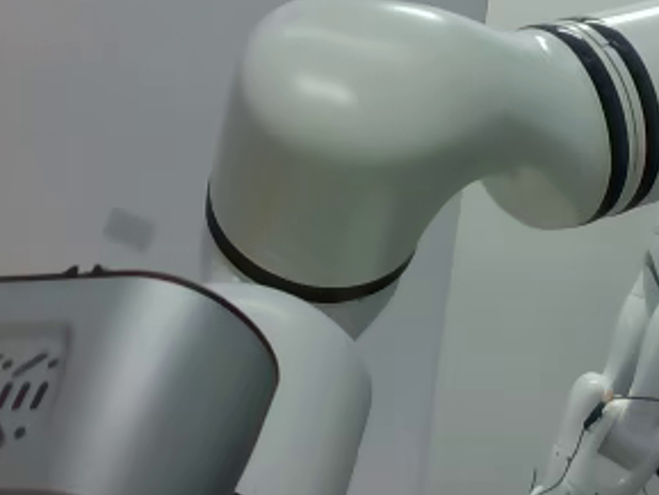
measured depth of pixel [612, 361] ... 218.9 cm.
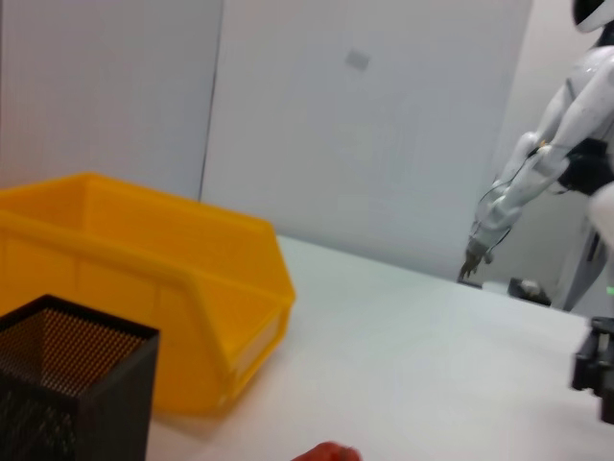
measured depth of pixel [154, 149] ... 74.4 cm.
